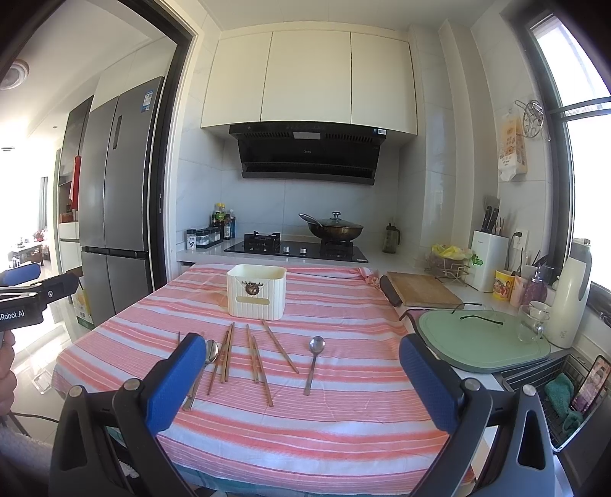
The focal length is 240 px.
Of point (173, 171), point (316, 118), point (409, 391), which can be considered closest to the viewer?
point (409, 391)

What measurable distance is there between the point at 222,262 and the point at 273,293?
56.7 centimetres

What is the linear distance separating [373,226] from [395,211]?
19.4cm

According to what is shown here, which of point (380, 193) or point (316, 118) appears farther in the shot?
point (380, 193)

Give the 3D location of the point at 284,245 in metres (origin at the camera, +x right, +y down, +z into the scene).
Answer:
(-0.105, -0.118, 1.452)

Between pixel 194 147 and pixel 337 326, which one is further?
pixel 194 147

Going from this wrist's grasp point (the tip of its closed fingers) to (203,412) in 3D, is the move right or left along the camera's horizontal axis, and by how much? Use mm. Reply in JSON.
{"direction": "left", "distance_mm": 162}

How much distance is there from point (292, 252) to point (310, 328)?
2.216ft

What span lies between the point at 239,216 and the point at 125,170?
880 mm

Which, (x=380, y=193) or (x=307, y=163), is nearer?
(x=307, y=163)

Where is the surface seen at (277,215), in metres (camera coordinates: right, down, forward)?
(-0.167, -0.345, 1.619)

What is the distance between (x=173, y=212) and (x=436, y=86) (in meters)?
1.587

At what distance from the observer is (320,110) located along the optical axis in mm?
1078

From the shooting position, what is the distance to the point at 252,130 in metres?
1.147

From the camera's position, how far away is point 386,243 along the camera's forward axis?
1.467m

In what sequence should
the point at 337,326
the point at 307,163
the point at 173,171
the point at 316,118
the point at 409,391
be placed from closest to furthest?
1. the point at 409,391
2. the point at 337,326
3. the point at 173,171
4. the point at 316,118
5. the point at 307,163

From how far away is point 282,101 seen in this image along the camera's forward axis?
107.9cm

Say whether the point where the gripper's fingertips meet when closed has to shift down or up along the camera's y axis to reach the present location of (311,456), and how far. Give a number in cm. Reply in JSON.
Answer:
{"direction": "down", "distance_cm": 23.4}

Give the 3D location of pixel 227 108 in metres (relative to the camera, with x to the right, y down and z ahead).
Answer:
(-0.433, -0.920, 1.111)

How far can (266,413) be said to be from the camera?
0.326m

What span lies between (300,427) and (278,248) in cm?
108.7

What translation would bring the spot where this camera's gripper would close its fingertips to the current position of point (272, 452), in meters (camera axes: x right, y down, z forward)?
(-0.041, 0.229, 0.122)

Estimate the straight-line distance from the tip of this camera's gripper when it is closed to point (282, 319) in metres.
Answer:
0.548

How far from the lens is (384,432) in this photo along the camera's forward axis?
11.23 inches

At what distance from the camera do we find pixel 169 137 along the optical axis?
0.919 m

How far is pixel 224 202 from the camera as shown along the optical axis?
1620 mm

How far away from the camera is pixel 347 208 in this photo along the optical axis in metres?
1.561
